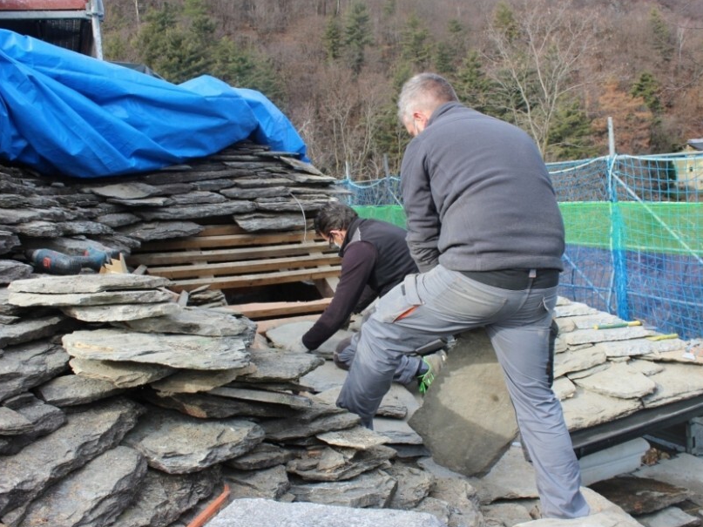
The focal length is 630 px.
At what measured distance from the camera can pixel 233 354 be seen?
7.76 feet

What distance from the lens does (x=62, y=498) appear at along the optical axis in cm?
199

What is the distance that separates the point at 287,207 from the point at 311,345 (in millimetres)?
2359

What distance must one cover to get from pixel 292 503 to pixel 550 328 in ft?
4.22

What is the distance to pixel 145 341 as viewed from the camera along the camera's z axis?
7.91ft

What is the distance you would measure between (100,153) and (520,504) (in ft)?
12.4

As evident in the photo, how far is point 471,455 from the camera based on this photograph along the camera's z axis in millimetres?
2991

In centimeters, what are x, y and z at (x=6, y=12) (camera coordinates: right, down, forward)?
(-349, -254, 647)

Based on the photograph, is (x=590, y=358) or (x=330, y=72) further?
(x=330, y=72)

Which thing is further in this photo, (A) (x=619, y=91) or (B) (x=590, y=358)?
(A) (x=619, y=91)

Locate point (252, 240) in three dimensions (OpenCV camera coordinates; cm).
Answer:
(-91, -21, 579)

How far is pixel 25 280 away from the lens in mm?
2691

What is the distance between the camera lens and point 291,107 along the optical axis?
30.8 m

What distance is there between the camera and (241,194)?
5721 millimetres

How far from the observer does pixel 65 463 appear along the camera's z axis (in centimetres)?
206

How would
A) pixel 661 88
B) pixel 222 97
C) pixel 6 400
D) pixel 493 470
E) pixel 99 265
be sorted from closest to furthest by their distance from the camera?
pixel 6 400
pixel 493 470
pixel 99 265
pixel 222 97
pixel 661 88

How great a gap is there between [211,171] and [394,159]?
23.1m

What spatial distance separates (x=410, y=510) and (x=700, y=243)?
166 inches

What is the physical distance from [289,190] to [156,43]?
24.2 m

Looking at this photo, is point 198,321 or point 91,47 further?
point 91,47

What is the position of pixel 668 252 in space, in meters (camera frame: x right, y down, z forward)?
(2.92, -0.10, 5.74)

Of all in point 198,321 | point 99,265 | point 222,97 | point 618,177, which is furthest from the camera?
point 618,177

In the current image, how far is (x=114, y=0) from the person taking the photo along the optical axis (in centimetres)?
4171
